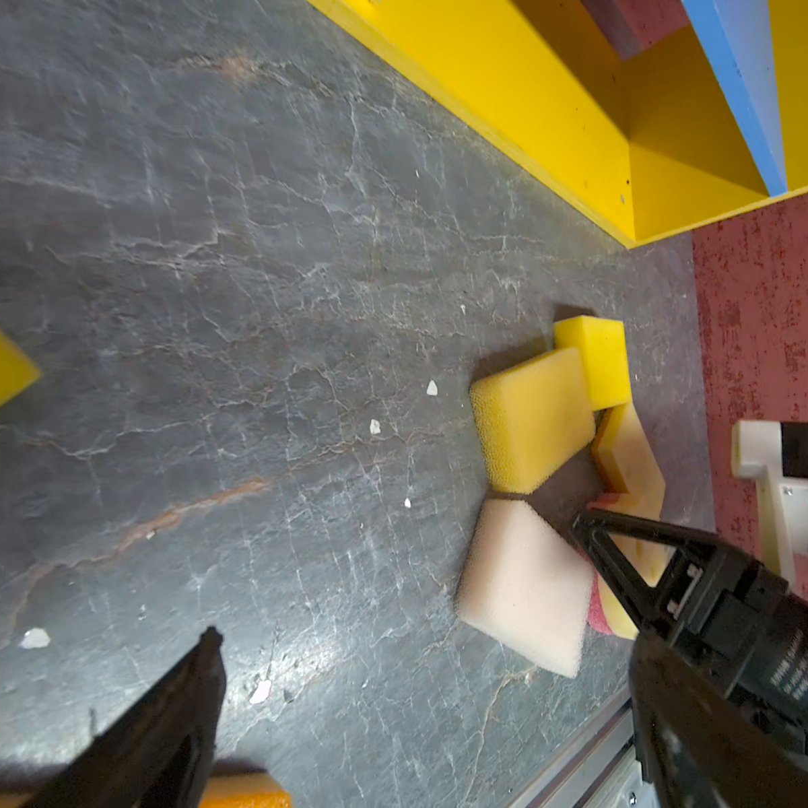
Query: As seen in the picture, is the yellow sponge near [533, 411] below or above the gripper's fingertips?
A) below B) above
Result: B)
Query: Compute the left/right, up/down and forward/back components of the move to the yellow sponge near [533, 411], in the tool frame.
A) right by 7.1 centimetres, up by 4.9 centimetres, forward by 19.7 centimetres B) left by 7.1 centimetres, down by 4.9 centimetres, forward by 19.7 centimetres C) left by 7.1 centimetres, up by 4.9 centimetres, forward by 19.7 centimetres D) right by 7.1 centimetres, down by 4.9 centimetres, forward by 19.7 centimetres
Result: D)
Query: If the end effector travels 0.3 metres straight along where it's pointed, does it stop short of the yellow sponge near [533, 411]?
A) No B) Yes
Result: A)
